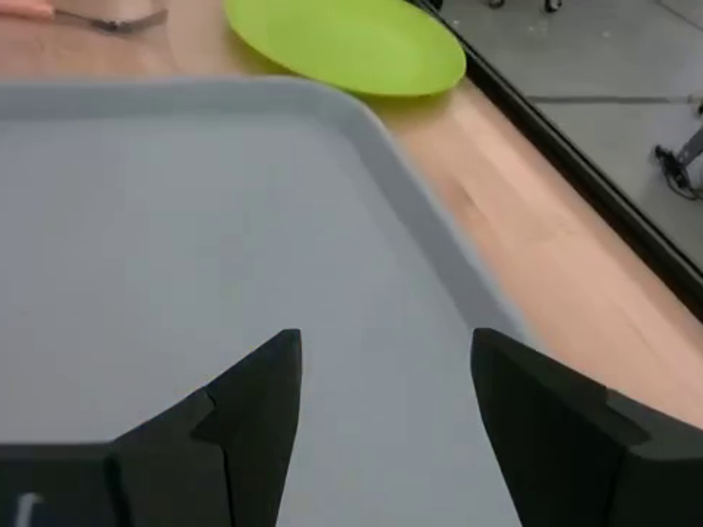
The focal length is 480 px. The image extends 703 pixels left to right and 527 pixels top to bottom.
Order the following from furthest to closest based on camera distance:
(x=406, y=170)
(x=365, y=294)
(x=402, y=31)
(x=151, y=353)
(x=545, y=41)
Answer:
(x=545, y=41) → (x=402, y=31) → (x=406, y=170) → (x=365, y=294) → (x=151, y=353)

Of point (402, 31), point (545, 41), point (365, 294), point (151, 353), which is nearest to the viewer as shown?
point (151, 353)

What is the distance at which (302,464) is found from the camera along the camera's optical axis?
0.207m

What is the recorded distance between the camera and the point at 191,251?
0.886ft

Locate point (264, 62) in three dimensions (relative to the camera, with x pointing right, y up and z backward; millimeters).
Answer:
(-80, 183, -431)

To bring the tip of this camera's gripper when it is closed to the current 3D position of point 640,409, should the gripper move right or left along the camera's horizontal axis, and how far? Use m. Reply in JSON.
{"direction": "right", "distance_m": 0.034}

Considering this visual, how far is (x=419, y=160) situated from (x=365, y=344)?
0.189m

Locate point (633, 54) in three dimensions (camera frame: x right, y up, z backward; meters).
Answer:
(1.763, 1.306, -3.006)

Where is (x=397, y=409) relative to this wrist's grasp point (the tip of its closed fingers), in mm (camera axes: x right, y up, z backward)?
(15, -53, -127)

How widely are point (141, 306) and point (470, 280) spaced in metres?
0.185

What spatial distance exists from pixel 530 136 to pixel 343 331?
0.303m

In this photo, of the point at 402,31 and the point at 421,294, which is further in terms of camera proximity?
the point at 402,31

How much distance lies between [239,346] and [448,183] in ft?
0.715

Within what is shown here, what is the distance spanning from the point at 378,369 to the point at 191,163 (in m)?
0.187

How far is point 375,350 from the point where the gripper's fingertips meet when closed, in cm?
14.9

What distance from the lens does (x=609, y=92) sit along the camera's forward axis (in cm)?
254.2

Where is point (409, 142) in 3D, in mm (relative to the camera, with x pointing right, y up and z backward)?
(48, 101, -401)

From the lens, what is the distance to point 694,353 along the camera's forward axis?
0.316 m

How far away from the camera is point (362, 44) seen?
0.504 m

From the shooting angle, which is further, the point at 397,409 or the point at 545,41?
the point at 545,41

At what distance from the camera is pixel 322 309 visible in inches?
10.44

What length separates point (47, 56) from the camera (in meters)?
0.358

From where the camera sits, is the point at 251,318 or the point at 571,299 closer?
the point at 251,318

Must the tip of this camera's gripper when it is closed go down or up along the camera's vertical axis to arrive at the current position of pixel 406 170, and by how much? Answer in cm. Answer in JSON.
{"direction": "up", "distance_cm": 8.4}

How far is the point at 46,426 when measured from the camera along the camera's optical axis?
0.628 ft

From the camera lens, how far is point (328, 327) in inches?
10.18

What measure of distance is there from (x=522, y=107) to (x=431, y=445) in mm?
355
